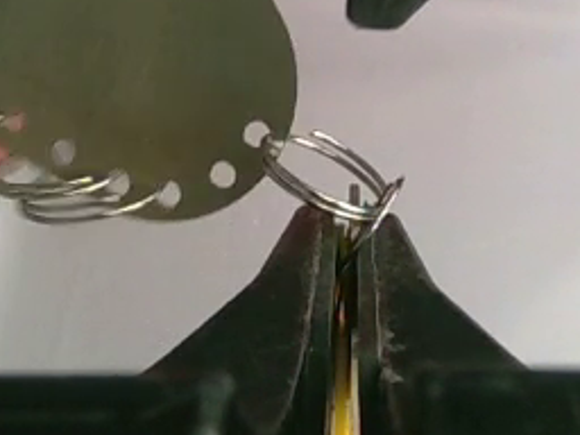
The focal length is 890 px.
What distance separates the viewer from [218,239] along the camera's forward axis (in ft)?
2.571

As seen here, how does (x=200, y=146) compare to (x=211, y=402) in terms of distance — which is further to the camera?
(x=200, y=146)

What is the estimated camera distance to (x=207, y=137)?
0.137 metres

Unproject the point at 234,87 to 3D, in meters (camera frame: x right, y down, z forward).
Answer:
(-0.008, -0.020, 0.136)

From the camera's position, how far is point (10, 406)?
0.036 metres

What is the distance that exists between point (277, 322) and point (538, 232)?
2.197 feet

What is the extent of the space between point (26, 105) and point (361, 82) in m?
0.681

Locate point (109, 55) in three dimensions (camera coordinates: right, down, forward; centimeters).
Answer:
(-2.7, -2.5, 13.7)

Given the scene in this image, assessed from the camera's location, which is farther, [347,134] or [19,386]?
[347,134]

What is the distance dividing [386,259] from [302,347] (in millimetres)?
31

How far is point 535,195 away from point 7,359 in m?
0.468

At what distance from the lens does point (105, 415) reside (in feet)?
0.116

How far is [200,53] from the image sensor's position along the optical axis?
0.449ft

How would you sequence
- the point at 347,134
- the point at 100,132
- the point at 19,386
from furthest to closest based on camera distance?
the point at 347,134 → the point at 100,132 → the point at 19,386

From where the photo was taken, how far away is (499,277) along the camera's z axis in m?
0.729

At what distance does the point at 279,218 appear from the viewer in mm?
779

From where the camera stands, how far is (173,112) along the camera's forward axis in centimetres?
13.6

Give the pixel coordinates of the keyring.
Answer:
(377, 180)
